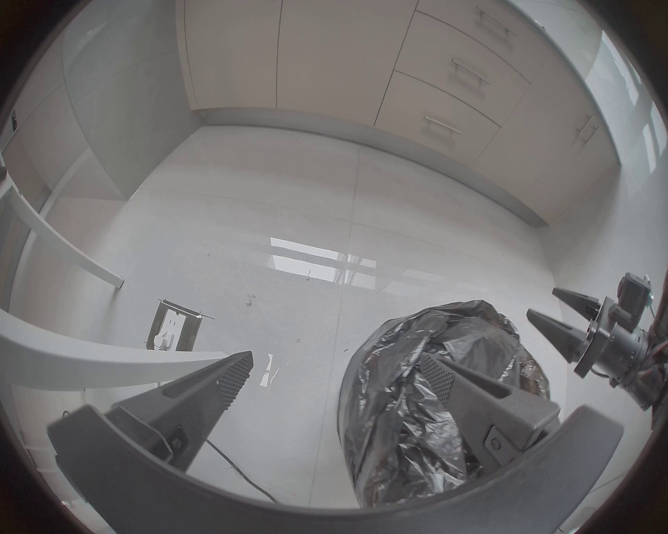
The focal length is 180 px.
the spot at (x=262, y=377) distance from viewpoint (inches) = 11.5
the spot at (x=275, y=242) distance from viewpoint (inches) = 16.3
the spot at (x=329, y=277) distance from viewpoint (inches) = 15.7
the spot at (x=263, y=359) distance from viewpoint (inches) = 12.0
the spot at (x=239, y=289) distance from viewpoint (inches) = 13.9
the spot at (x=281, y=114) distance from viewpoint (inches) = 22.4
